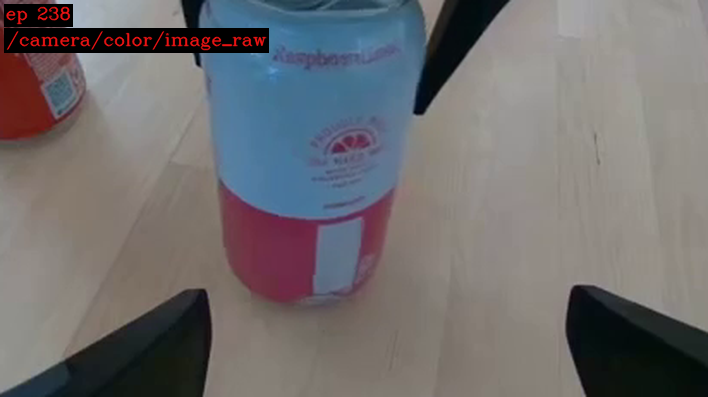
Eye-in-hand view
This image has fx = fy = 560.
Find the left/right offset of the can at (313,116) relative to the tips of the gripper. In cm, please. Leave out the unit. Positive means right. -1.5
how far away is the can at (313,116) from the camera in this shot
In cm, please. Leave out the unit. 14.2
